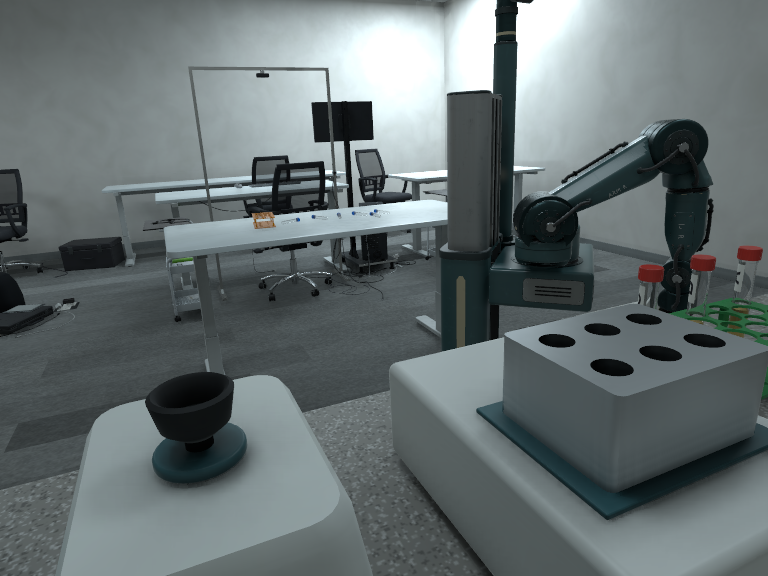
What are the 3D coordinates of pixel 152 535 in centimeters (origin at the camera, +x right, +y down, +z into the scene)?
(-8.3, 8.9, 18.0)

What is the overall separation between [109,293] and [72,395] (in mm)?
1880

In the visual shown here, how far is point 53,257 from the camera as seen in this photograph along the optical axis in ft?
17.96

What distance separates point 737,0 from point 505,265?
3.68m

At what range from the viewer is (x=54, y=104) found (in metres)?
5.15

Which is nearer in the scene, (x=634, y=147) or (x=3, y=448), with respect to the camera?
(x=634, y=147)

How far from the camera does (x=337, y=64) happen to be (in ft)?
20.30

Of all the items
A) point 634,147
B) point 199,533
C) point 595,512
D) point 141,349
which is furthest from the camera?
point 141,349

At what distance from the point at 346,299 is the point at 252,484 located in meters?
3.47

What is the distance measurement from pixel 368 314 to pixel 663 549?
3.17 m

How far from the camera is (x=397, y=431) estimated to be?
347mm

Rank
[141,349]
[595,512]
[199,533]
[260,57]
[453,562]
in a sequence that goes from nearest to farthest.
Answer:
[199,533] < [595,512] < [453,562] < [141,349] < [260,57]

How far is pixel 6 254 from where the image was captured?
530.4 centimetres

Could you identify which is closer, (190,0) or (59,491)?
(59,491)

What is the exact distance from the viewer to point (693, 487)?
8.44 inches

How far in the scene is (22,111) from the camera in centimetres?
505.8

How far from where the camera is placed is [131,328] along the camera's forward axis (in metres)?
3.28

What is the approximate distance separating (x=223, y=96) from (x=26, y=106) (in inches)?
76.00

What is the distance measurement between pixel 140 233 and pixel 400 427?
242.36 inches

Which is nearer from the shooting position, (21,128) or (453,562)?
(453,562)

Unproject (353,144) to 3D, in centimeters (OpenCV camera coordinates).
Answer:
(-39.6, -186.2, 652.1)

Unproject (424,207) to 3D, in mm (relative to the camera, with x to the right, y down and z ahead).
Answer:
(220, -438, 2735)

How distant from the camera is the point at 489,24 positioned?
5766 mm
